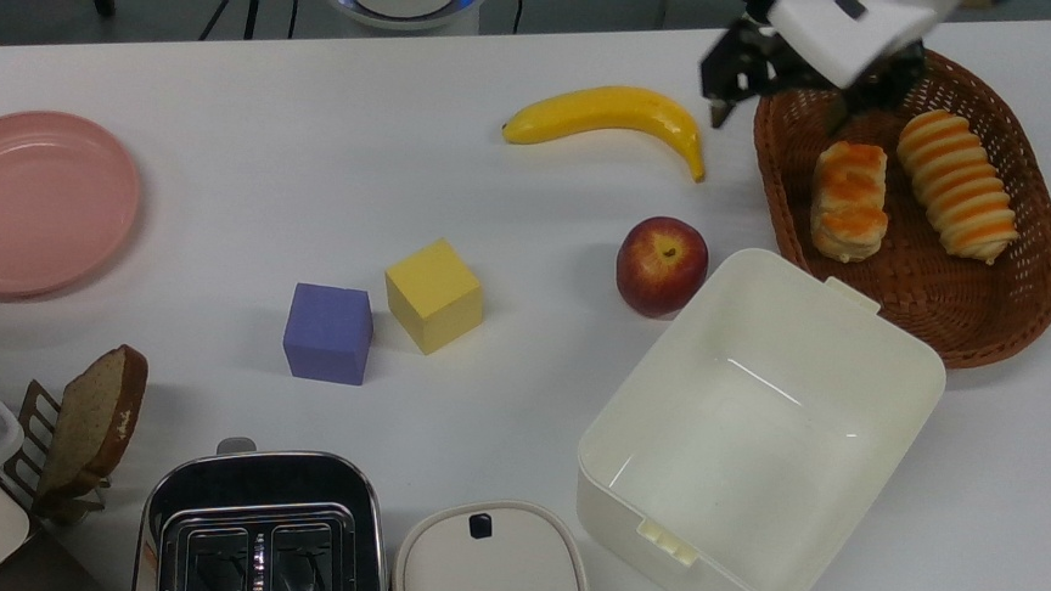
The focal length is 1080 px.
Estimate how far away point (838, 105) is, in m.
0.83
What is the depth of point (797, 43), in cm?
64.6
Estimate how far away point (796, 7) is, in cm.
63.6
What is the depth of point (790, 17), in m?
0.64
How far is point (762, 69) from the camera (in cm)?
77.5
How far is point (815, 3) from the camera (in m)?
0.63
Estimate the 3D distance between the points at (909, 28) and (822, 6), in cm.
5.4
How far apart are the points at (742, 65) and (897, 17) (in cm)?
13.2
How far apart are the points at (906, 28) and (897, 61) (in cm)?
12.6
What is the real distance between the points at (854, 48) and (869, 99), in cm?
18.3
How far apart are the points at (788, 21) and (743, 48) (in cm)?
9.7
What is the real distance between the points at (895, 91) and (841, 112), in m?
0.05
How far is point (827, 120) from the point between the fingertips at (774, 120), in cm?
4.4
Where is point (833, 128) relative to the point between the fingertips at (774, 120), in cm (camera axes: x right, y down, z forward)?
4.4, 0.8, -0.7
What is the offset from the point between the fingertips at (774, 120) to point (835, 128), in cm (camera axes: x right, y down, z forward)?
4.5, 0.8, -0.7
